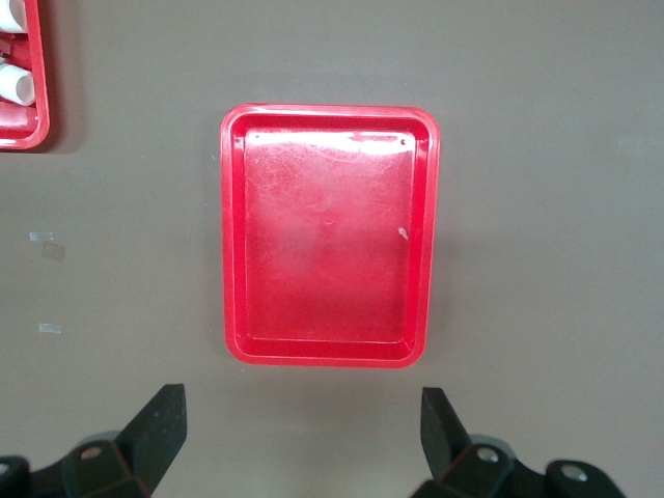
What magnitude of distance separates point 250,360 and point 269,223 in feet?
0.604

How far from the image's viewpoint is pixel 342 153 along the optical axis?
1.674 ft

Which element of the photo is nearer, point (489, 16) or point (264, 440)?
point (489, 16)

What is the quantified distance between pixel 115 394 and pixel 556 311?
63.7 cm

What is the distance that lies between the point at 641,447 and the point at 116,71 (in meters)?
0.887

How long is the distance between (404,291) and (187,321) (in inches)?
11.92

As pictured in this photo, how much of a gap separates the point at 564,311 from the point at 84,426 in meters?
0.711

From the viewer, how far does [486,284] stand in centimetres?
54.0

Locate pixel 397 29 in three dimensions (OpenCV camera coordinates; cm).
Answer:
(7.7, -26.8, 48.4)

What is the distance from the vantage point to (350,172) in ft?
1.688

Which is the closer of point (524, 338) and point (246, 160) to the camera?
point (246, 160)

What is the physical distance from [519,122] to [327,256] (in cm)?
29.7

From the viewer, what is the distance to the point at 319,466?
59.7 cm

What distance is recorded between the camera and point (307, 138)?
0.508 m

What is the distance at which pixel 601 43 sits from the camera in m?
0.481

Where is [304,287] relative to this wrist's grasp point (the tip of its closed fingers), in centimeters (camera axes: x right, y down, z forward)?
(-3.0, -0.9, 38.0)

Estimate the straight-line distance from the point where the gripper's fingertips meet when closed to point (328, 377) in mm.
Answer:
423

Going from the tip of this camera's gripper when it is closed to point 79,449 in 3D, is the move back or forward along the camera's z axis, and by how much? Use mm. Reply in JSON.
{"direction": "back", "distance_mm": 58}

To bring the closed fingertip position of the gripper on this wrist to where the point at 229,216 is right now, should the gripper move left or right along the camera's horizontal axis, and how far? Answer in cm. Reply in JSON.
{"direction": "left", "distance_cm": 12.0}

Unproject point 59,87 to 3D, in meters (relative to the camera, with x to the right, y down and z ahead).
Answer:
(-0.349, -0.207, 0.504)

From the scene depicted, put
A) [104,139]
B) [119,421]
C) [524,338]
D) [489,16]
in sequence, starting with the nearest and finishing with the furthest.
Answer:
[489,16]
[104,139]
[524,338]
[119,421]

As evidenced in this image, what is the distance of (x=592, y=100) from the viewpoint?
0.494 metres

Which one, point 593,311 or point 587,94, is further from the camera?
point 593,311

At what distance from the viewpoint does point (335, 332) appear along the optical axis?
0.555 m

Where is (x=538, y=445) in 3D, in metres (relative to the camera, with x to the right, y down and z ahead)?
(0.299, 0.286, 0.582)

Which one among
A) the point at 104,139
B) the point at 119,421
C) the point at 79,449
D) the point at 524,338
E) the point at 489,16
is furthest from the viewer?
the point at 119,421

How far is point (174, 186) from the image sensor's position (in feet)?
1.722
